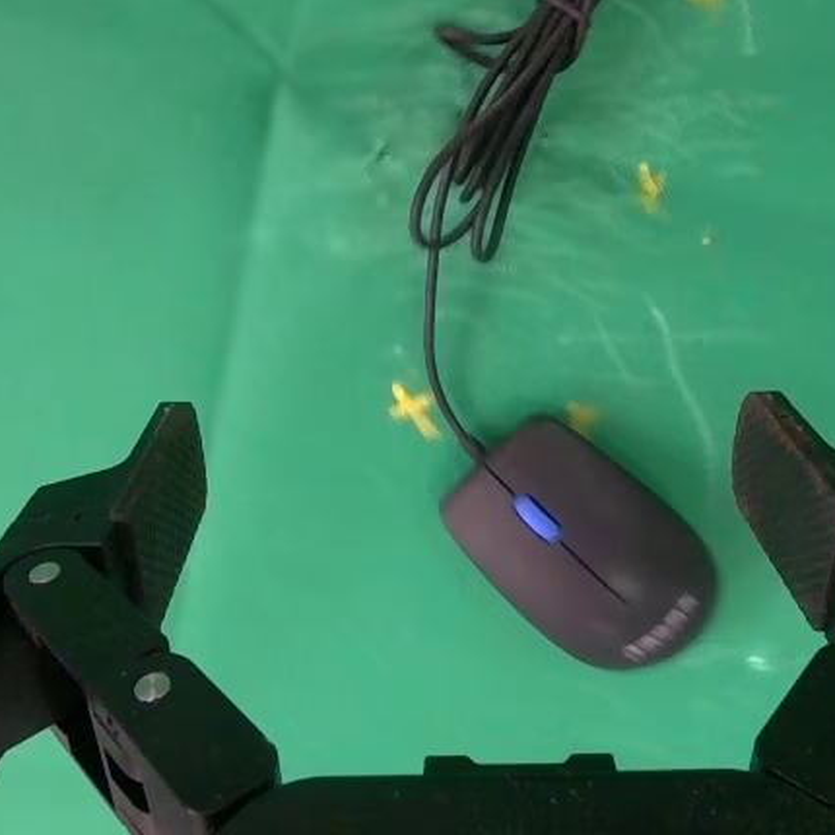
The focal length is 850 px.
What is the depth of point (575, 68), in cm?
24.0
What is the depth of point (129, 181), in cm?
23.6
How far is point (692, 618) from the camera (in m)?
0.30
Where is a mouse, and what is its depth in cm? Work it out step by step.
Position in the image: (581, 540)
Endpoints: (525, 616), (639, 484)
Size in pixels = √((639 − 525)² + (616 − 484)²) = 174 px
Real size ≈ 6.1 cm
Depth = focal length × real size / size in pixels = 850 × 6.1 / 174 = 29.8 cm
